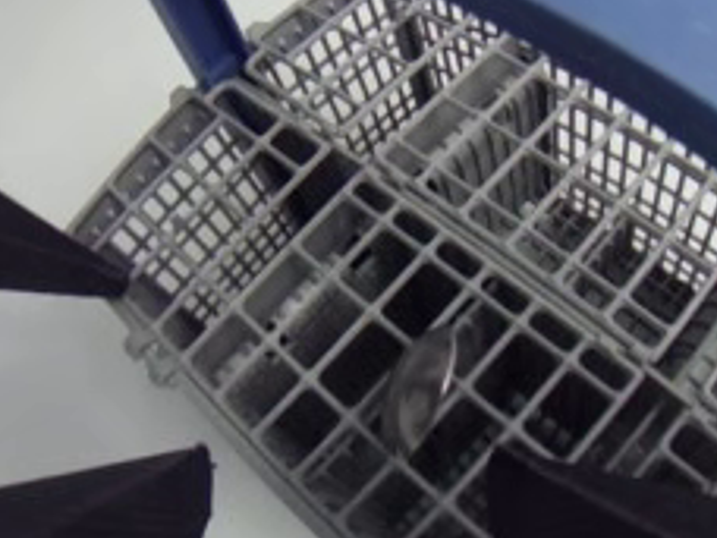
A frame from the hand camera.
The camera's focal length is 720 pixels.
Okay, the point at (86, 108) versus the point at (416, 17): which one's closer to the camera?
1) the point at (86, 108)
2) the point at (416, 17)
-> 2) the point at (416, 17)
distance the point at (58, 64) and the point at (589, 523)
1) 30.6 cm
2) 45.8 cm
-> 2) 45.8 cm
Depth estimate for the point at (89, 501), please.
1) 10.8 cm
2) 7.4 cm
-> 2) 7.4 cm
